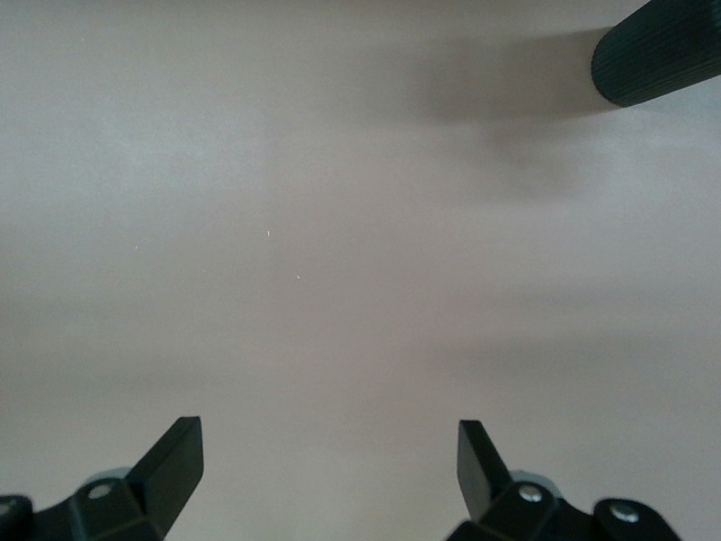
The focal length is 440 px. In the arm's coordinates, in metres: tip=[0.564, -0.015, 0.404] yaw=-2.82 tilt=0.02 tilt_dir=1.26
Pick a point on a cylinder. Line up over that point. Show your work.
Cylinder: pixel (665, 51)
Spot straight below the gripper: (355, 277)
Gap right in the image ≈ 0.282 m
Gap up in the image ≈ 0.222 m
Image right, in the arm's axes = (cos(yaw), sin(yaw)) = (cos(-2.82), sin(-2.82)) = (-0.949, -0.316)
Image up, in the arm's axes = (-sin(yaw), cos(yaw)) = (0.316, -0.949)
Move = gap right × image right + gap up × image up = 0.282 × (-0.949, -0.316) + 0.222 × (0.316, -0.949) = (-0.197, -0.300) m
Goal = tip + move = (0.564, -0.015) + (-0.197, -0.300) = (0.367, -0.315) m
Distance to move = √((-0.197)² + (-0.300)²) = 0.359 m
Already lined up (within 0.02 m)? 0.359 ≥ 0.02, so no
